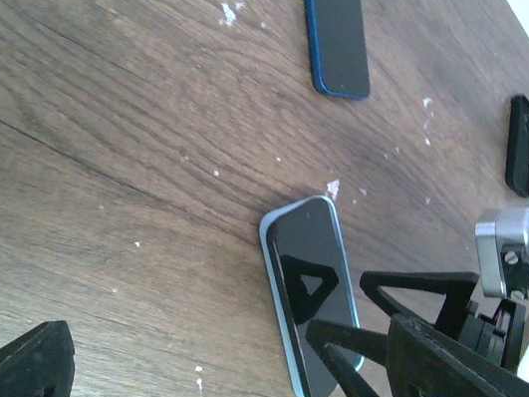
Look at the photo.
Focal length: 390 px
| the phone near (301,240) fingertip range | 0.202 m |
